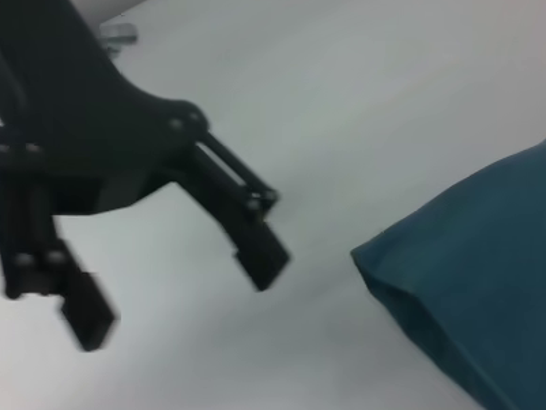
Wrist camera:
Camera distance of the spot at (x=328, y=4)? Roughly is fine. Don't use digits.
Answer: Sixty-five centimetres.
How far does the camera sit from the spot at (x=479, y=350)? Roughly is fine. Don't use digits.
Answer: Thirty-five centimetres.
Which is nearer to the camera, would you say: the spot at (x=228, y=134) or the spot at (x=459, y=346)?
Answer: The spot at (x=459, y=346).
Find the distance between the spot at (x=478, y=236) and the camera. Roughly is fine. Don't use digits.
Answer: Forty centimetres.
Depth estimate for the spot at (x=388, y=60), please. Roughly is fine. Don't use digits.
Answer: Fifty-five centimetres.
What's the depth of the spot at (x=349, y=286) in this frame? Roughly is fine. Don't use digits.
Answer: Forty centimetres.
